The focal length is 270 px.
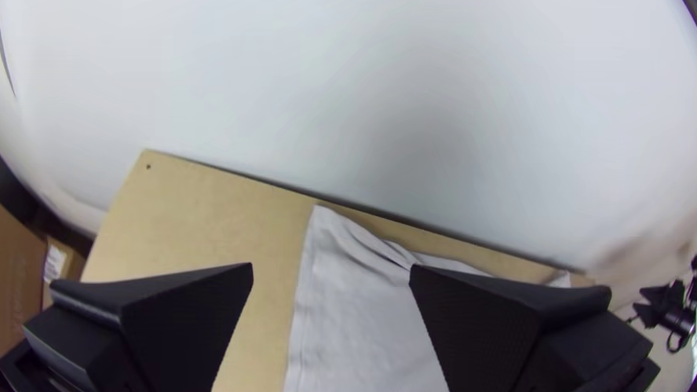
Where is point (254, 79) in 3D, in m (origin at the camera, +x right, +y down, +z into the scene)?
(-0.086, -0.109, 0.226)

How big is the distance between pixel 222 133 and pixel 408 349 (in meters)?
0.341

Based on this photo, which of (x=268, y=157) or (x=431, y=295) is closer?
(x=431, y=295)

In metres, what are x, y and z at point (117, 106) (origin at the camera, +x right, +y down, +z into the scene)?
(-0.285, -0.115, 0.232)

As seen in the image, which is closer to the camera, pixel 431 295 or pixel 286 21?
pixel 431 295

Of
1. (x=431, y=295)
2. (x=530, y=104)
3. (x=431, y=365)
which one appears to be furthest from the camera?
(x=431, y=365)

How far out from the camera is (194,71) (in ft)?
0.692

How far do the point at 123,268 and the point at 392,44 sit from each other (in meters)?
0.349

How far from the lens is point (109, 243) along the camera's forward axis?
217 millimetres

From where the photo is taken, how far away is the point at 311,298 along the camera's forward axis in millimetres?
285

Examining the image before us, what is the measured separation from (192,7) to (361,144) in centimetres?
22.3

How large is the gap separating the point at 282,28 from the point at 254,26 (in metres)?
0.024

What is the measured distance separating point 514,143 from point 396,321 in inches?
10.14

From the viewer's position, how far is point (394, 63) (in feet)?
0.689

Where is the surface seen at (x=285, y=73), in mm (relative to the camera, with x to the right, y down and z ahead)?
(-55, -110, 221)

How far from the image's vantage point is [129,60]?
7.29 inches

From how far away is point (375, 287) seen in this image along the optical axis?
32.0 centimetres

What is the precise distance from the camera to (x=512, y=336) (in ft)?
0.157

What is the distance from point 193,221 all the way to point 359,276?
0.684 ft

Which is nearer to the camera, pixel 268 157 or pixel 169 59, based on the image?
pixel 169 59

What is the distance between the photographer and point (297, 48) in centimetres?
20.0

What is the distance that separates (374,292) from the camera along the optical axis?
316 millimetres

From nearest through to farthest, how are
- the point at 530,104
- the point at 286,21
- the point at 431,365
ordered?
the point at 286,21 → the point at 530,104 → the point at 431,365
